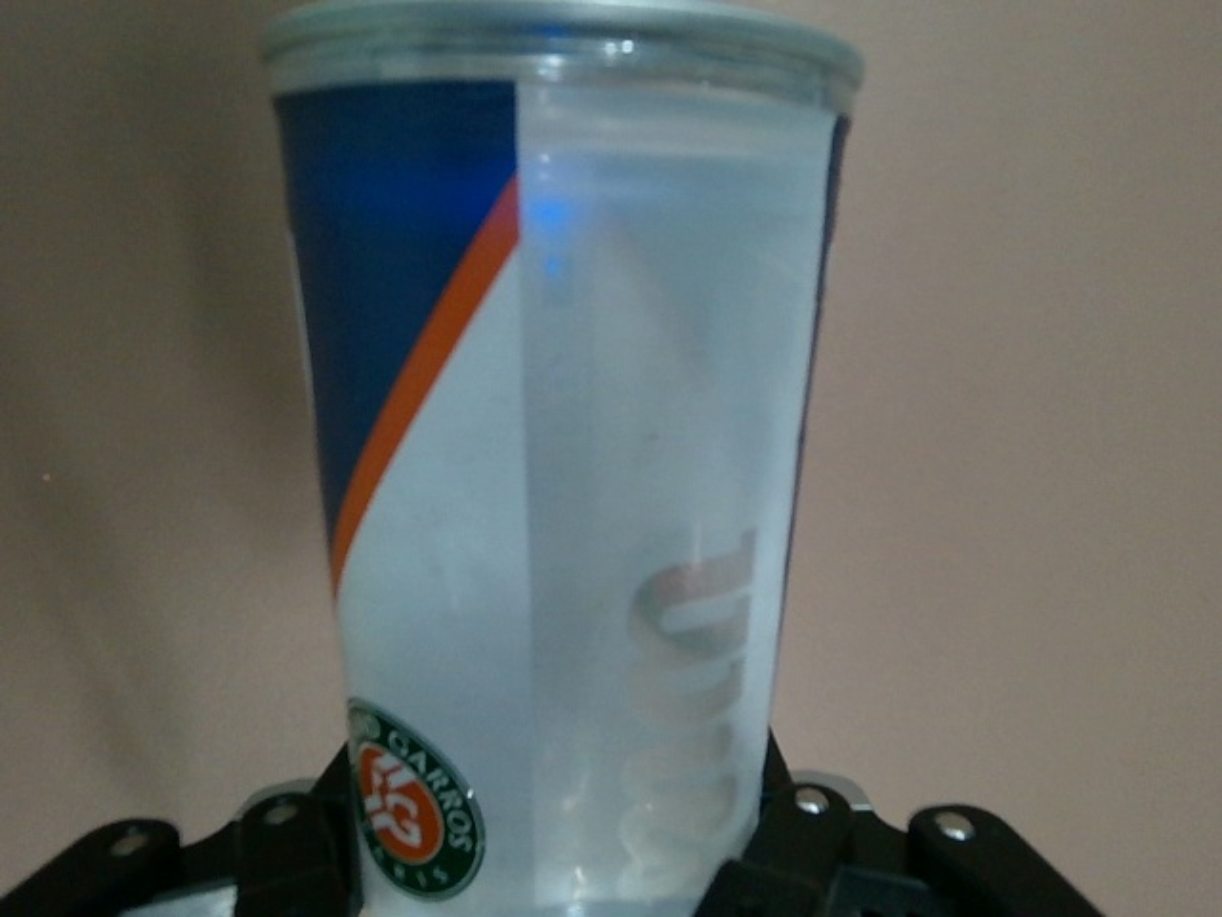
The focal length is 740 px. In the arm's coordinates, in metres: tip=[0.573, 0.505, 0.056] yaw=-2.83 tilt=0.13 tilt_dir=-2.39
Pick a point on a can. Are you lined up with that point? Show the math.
Can: pixel (562, 201)
Spot straight below the gripper: (566, 730)
Gap right in the image ≈ -0.004 m
Gap up in the image ≈ 0.093 m
Image right, in the arm's axes = (cos(yaw), sin(yaw)) = (cos(-2.83), sin(-2.83)) = (-0.952, -0.307)
Image up, in the arm's axes = (-sin(yaw), cos(yaw)) = (0.307, -0.952)
Move = gap right × image right + gap up × image up = -0.004 × (-0.952, -0.307) + 0.093 × (0.307, -0.952) = (0.032, -0.087) m
New position = tip + move = (0.573, 0.505) + (0.032, -0.087) = (0.605, 0.418) m
Distance to move = √(0.032² + (-0.087)²) = 0.093 m
Lined up (within 0.02 m)? 0.093 ≥ 0.02, so no
